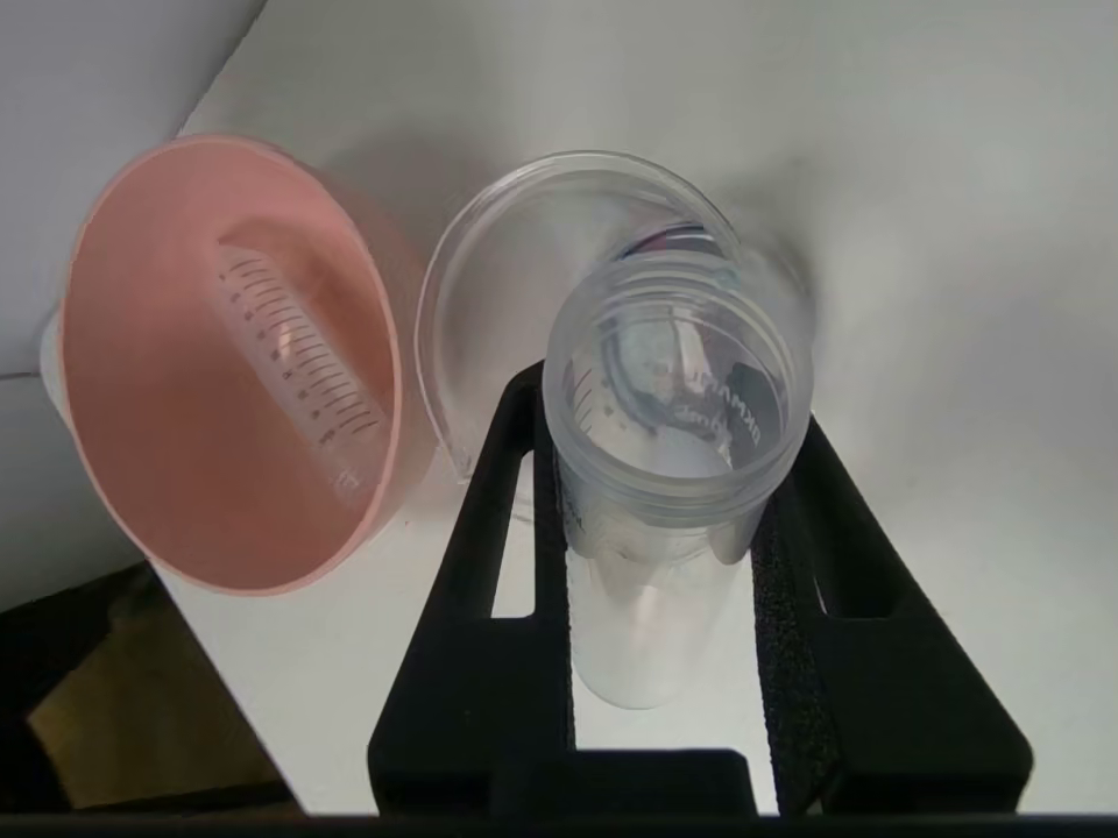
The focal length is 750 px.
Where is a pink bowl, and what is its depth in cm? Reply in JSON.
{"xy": [196, 488], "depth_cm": 28.9}
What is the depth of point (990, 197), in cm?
22.1
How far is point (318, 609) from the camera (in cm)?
34.8
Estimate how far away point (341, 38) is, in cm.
29.9
